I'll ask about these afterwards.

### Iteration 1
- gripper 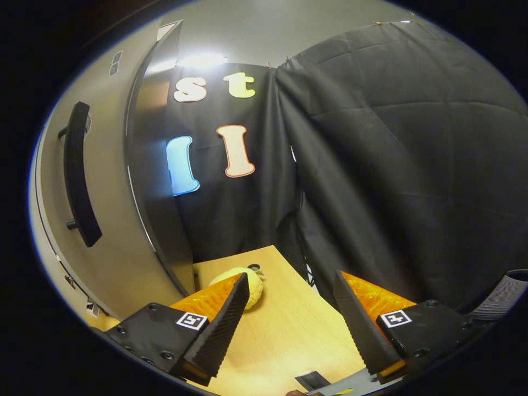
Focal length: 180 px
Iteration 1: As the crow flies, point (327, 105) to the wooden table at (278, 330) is one hundred centimetres.

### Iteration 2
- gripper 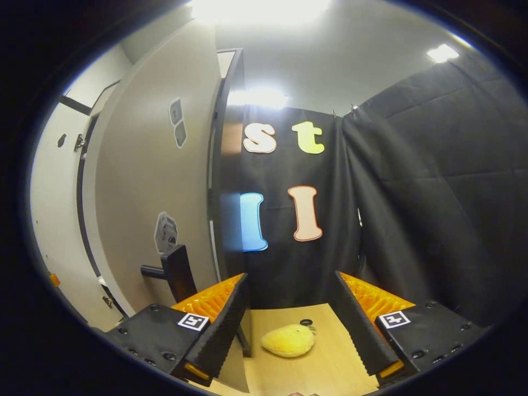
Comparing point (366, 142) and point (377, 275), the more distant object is point (366, 142).
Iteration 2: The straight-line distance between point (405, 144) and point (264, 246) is eighty-six centimetres.

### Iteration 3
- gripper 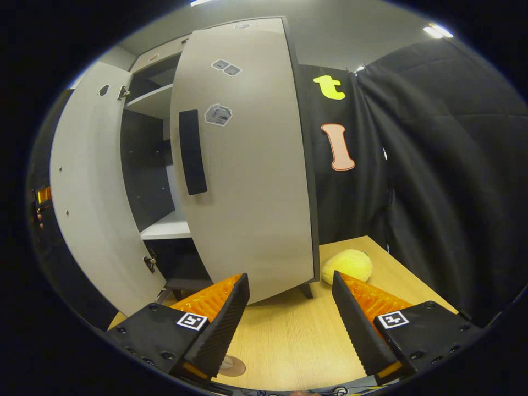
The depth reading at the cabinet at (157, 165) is sixty-one centimetres.
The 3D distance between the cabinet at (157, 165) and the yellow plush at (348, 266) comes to eighty-five centimetres.
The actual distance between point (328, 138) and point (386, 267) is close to eighty centimetres.
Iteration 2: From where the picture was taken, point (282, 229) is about eighty-four centimetres away.
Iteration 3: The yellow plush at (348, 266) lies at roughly fifty-two centimetres from the camera.
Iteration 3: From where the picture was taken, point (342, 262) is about fifty-four centimetres away.
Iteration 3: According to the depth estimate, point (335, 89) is ninety-one centimetres from the camera.
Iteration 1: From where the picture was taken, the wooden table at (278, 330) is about thirty-seven centimetres away.
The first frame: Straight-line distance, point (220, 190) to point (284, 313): sixty-seven centimetres.
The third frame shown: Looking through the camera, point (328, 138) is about eighty-seven centimetres away.
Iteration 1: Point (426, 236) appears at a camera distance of thirty-eight centimetres.
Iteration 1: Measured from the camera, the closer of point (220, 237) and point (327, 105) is point (327, 105).
